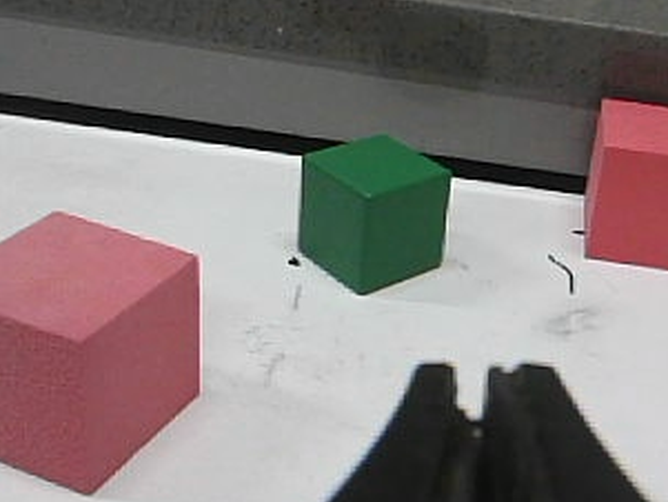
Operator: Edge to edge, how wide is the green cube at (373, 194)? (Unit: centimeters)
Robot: It measures about 6.4cm.
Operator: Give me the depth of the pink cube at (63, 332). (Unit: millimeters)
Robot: Estimated at 323mm.
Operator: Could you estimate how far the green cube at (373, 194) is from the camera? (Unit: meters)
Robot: 0.452m or so.
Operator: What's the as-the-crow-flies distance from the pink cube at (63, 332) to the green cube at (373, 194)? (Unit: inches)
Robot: 6.1in
